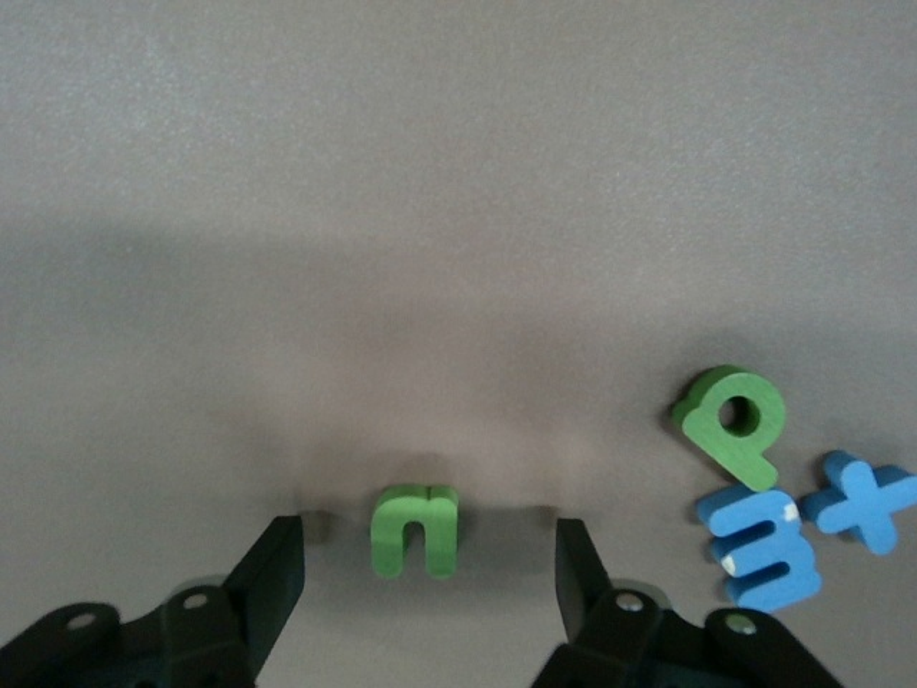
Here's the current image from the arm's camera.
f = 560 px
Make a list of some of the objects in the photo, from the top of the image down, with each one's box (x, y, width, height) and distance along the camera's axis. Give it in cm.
blue plus sign: [801, 452, 116, 103]; 15.0 cm
green letter n: [371, 484, 87, 94]; 14.7 cm

